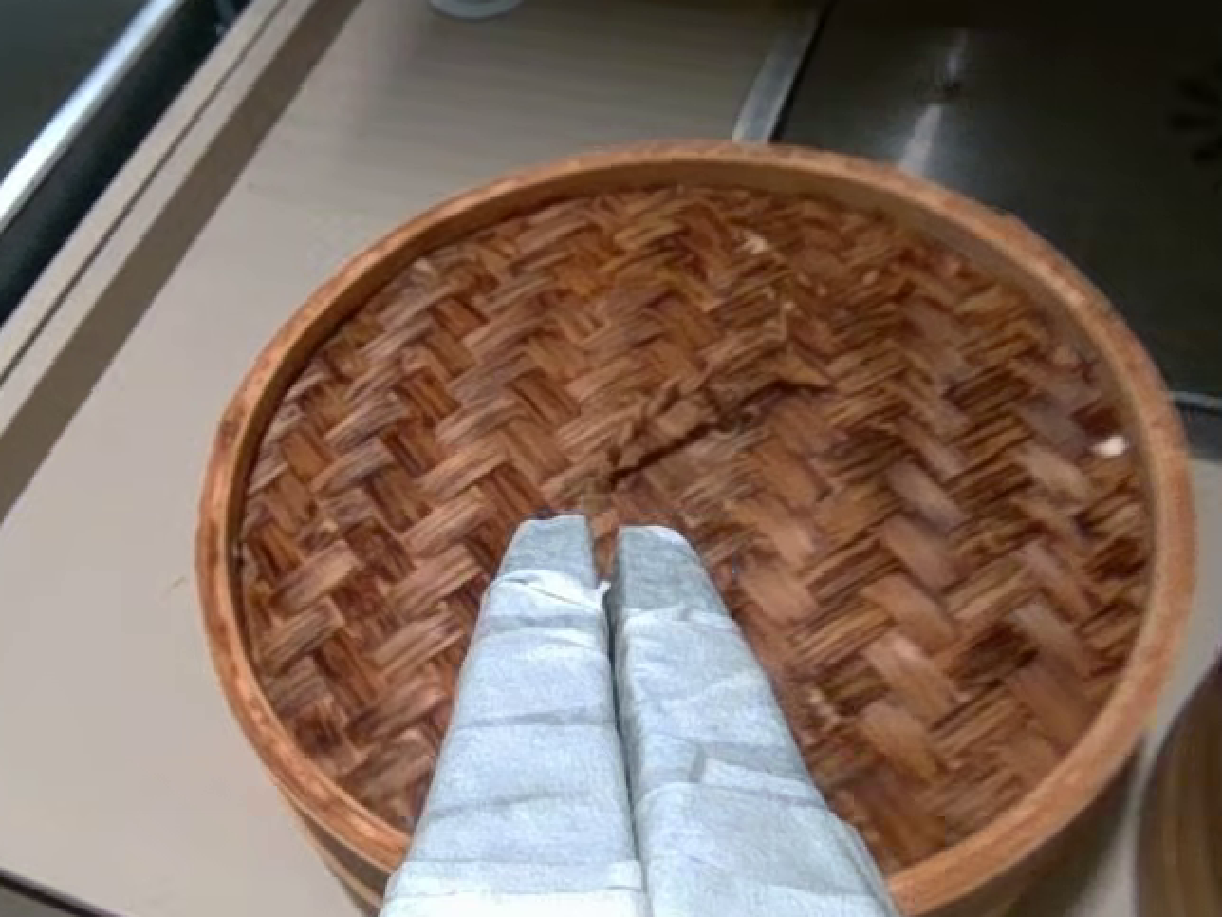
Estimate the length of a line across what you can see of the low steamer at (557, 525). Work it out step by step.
True size ≈ 26.8 cm
Endpoints: (203, 479), (1190, 608)
Size in the image = √((1190 - 203)² + (608 - 479)²) = 995 px
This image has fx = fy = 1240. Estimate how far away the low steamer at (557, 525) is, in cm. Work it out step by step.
Distance from the camera = focal length × true size / size in the image = 1240 × 26.8 / 995 = 33.4 cm
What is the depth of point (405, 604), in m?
0.34
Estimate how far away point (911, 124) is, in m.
0.55
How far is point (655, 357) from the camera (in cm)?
36.7
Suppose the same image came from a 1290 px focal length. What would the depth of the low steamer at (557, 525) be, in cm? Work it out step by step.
Distance from the camera = focal length × true size / size in the image = 1290 × 26.8 / 995 = 34.7 cm
